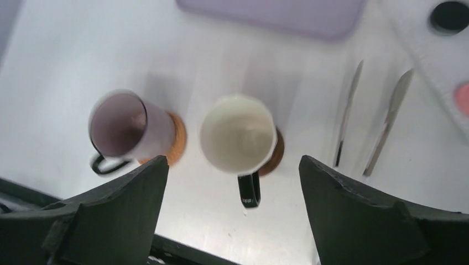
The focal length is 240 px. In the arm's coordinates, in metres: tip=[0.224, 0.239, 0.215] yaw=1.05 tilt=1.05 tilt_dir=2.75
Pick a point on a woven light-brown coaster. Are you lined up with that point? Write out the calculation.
Woven light-brown coaster: at (176, 151)
Going straight down, the gripper lands at: (256, 162)
Gap right in the picture ≈ -0.144 m
Gap up in the picture ≈ 0.020 m
Picture right, in the arm's axes = (cos(yaw), sin(yaw)) = (cos(1.05), sin(1.05)) = (0.498, 0.867)
Picture up, in the arm's axes = (-sin(yaw), cos(yaw)) = (-0.867, 0.498)
Move = gap right × picture right + gap up × picture up = -0.144 × (0.498, 0.867) + 0.020 × (-0.867, 0.498) = (-0.089, -0.115) m
Target = tip + move = (0.224, 0.239) + (-0.089, -0.115) = (0.135, 0.124) m
Distance to move = √((-0.089)² + (-0.115)²) = 0.145 m
Lined up (within 0.02 m)? 0.145 ≥ 0.02, so no
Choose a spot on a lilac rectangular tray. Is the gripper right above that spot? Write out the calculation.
Lilac rectangular tray: at (319, 19)
Going straight down, the gripper lands at: (256, 162)
Gap right in the picture ≈ 0.084 m
Gap up in the picture ≈ 0.217 m
Picture right, in the arm's axes = (cos(yaw), sin(yaw)) = (cos(1.05), sin(1.05)) = (0.498, 0.867)
Picture up, in the arm's axes = (-sin(yaw), cos(yaw)) = (-0.867, 0.498)
Move = gap right × picture right + gap up × picture up = 0.084 × (0.498, 0.867) + 0.217 × (-0.867, 0.498) = (-0.146, 0.181) m
Target = tip + move = (0.224, 0.239) + (-0.146, 0.181) = (0.078, 0.420) m
Distance to move = √((-0.146)² + 0.181²) = 0.233 m
Lined up (within 0.02 m)? 0.233 ≥ 0.02, so no
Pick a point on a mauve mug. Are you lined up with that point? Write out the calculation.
Mauve mug: at (131, 125)
Going straight down, the gripper lands at: (256, 162)
Gap right in the picture ≈ -0.224 m
Gap up in the picture ≈ 0.064 m
Picture right, in the arm's axes = (cos(yaw), sin(yaw)) = (cos(1.05), sin(1.05)) = (0.498, 0.867)
Picture up, in the arm's axes = (-sin(yaw), cos(yaw)) = (-0.867, 0.498)
Move = gap right × picture right + gap up × picture up = -0.224 × (0.498, 0.867) + 0.064 × (-0.867, 0.498) = (-0.167, -0.162) m
Target = tip + move = (0.224, 0.239) + (-0.167, -0.162) = (0.057, 0.077) m
Distance to move = √((-0.167)² + (-0.162)²) = 0.233 m
Lined up (within 0.02 m)? 0.233 ≥ 0.02, so no
